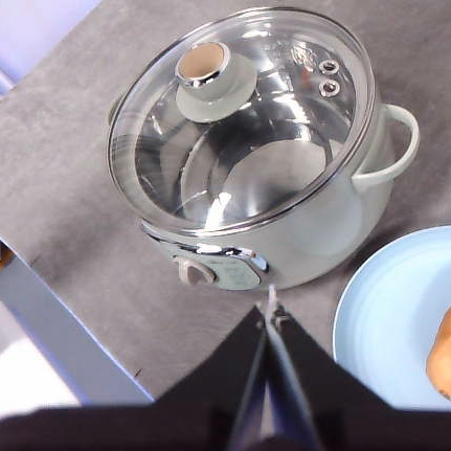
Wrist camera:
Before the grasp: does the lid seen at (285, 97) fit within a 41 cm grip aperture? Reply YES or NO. YES
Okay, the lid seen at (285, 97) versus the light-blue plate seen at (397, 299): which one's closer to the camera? light-blue plate
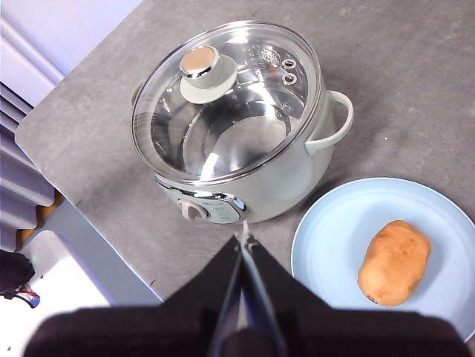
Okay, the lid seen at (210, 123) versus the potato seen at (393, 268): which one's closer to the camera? potato
